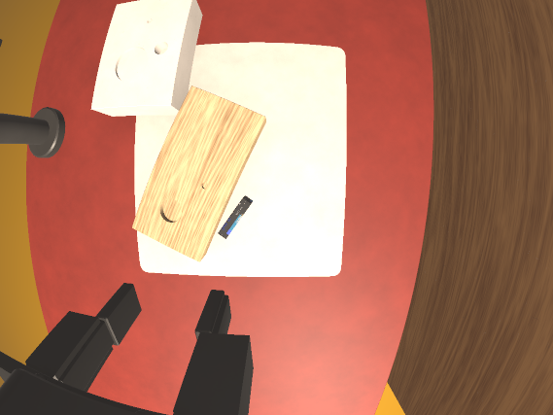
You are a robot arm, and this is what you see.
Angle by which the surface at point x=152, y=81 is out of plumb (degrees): 90
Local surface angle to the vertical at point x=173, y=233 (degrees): 90
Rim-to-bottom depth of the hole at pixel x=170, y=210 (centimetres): 1.2
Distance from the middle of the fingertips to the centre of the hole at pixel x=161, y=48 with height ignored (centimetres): 24.7
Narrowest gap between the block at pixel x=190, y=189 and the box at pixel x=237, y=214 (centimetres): 0.7
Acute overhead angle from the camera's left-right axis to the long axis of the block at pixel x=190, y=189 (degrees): 65
